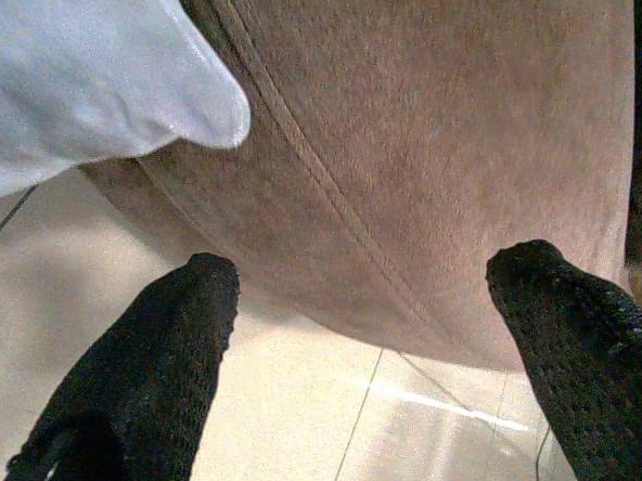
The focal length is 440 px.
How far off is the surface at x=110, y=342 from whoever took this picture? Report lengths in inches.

2.6 inches

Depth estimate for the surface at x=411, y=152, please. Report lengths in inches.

6.8 inches

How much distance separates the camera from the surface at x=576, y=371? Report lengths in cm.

7.2 centimeters

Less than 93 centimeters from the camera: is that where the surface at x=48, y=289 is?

Yes

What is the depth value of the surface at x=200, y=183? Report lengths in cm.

22.8 centimeters

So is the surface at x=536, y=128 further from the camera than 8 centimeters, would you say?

Yes

